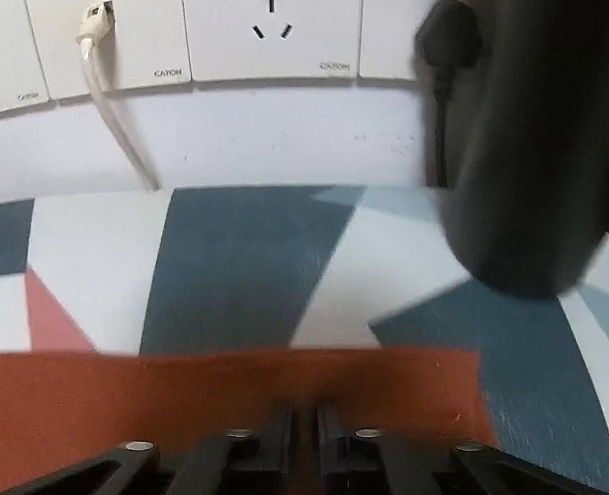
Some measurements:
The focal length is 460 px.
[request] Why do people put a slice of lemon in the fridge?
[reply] To help reduce odours
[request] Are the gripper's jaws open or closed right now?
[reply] The gripper looks closed, or very nearly so.
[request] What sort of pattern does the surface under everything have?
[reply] Geometric shapes in blue, white and pink
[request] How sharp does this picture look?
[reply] Rather soft and slightly blurry
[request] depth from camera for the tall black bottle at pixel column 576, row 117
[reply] 155 millimeters
